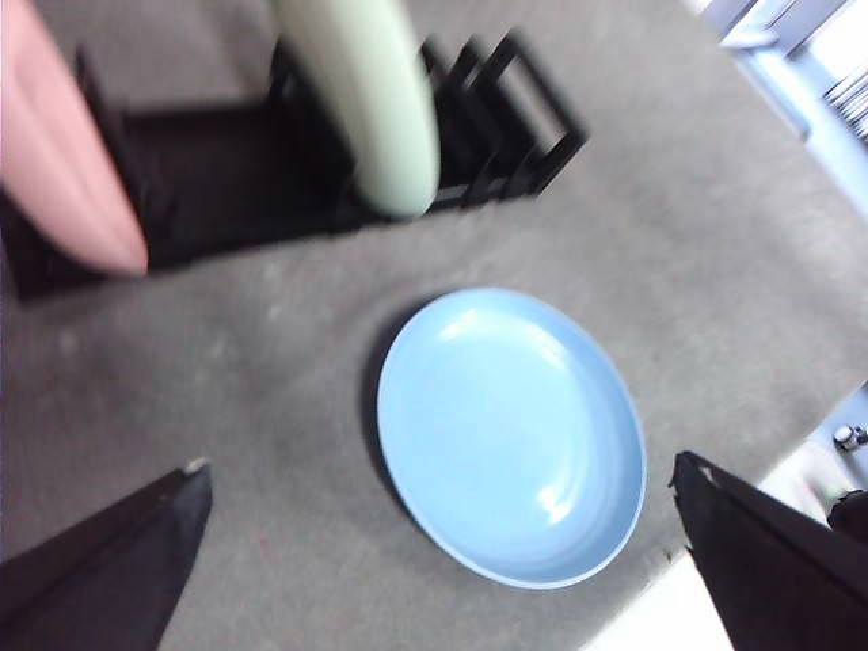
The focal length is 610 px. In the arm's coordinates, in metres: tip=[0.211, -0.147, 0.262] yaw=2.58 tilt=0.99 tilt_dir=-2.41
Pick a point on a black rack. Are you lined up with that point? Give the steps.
Black rack: pixel (239, 175)
Going straight down, the gripper lands at: (260, 630)
Gap right in the picture ~ -0.060 m
Gap up in the picture ~ 0.278 m
Picture right, in the arm's axes = (cos(yaw), sin(yaw)) = (cos(2.58), sin(2.58)) = (-0.846, 0.533)
Picture up, in the arm's axes = (-sin(yaw), cos(yaw)) = (-0.533, -0.846)
Move = gap right * picture right + gap up * picture up = -0.060 * (-0.846, 0.533) + 0.278 * (-0.533, -0.846) = (-0.097, -0.267) m
Target = tip + move = (0.211, -0.147) + (-0.097, -0.267) = (0.114, -0.414) m
Length of the move = sqrt((-0.097)**2 + (-0.267)**2) = 0.284 m
Lined up (within 0.02 m)? 0.284 >= 0.02, so no
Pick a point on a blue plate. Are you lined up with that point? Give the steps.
Blue plate: pixel (510, 434)
Going straight down, the gripper lands at: (260, 630)
Gap right in the picture ~ 0.147 m
Gap up in the picture ~ 0.125 m
Picture right, in the arm's axes = (cos(yaw), sin(yaw)) = (cos(2.58), sin(2.58)) = (-0.846, 0.533)
Picture up, in the arm's axes = (-sin(yaw), cos(yaw)) = (-0.533, -0.846)
Move = gap right * picture right + gap up * picture up = 0.147 * (-0.846, 0.533) + 0.125 * (-0.533, -0.846) = (-0.191, -0.027) m
Target = tip + move = (0.211, -0.147) + (-0.191, -0.027) = (0.020, -0.174) m
Length of the move = sqrt((-0.191)**2 + (-0.027)**2) = 0.193 m
Lined up (within 0.02 m)? 0.193 >= 0.02, so no
